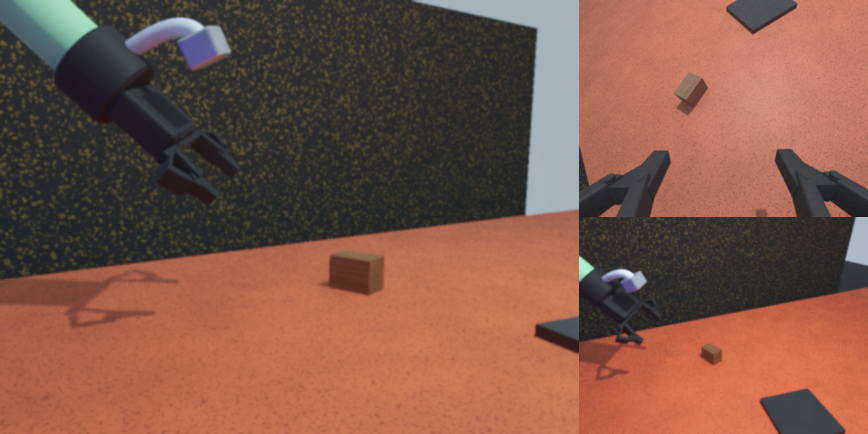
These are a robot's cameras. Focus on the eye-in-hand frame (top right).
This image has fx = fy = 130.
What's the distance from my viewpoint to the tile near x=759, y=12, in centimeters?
27.5cm
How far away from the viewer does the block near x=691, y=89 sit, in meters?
0.204m
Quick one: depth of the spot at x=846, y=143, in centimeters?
16.6cm
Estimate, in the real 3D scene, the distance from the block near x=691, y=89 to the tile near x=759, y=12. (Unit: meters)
0.225m
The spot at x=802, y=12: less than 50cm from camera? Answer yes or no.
yes
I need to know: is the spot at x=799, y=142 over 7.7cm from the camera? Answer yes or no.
yes
